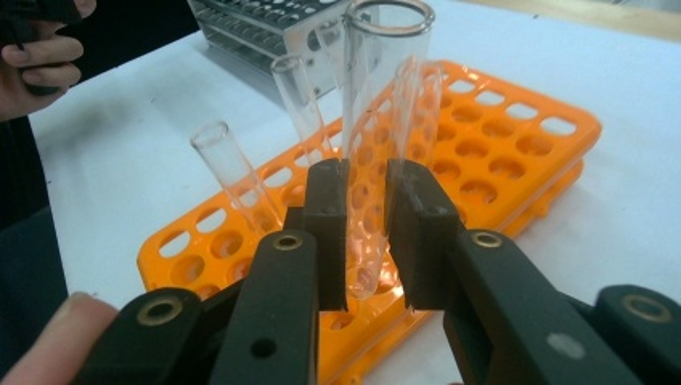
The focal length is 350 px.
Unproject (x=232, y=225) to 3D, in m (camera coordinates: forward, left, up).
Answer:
(0.188, 0.058, -0.018)

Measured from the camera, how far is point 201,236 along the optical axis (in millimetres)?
186

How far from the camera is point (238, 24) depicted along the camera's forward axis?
369 millimetres

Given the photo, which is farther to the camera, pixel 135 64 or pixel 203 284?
pixel 135 64

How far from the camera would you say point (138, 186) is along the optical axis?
0.307 m

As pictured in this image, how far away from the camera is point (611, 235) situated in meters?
0.195

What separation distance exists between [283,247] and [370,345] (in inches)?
3.53

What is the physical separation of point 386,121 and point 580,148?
0.160 metres

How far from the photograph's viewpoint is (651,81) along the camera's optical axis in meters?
0.271

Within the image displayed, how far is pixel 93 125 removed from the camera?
395mm

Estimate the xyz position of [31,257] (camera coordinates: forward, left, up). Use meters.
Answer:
(0.333, 0.297, -0.063)

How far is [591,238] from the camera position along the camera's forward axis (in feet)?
0.642

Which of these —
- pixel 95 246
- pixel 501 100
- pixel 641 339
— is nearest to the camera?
pixel 641 339

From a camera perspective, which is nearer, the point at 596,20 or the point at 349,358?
the point at 349,358

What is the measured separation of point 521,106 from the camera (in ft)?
0.757

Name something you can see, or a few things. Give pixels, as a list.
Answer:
- clear test tube [370,145]

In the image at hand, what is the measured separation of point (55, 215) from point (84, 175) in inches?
1.91

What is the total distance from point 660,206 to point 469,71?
13.9 centimetres
